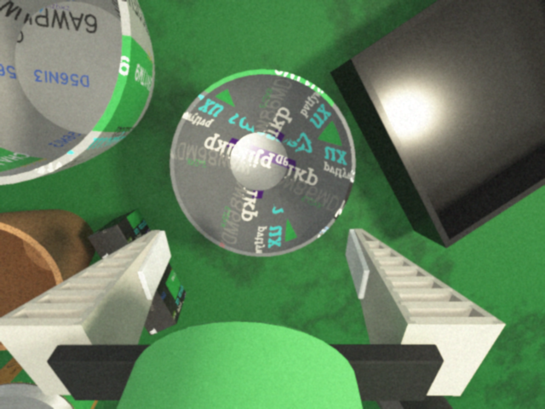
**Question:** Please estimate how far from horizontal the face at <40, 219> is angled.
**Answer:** 80°

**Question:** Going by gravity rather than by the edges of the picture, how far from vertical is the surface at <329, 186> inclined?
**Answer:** 29°

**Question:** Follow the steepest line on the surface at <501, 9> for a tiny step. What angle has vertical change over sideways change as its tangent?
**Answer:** 0°

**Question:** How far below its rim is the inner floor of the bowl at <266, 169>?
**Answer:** 6 cm

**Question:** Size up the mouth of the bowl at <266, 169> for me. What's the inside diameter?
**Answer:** 13 cm

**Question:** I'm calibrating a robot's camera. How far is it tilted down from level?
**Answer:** 75°

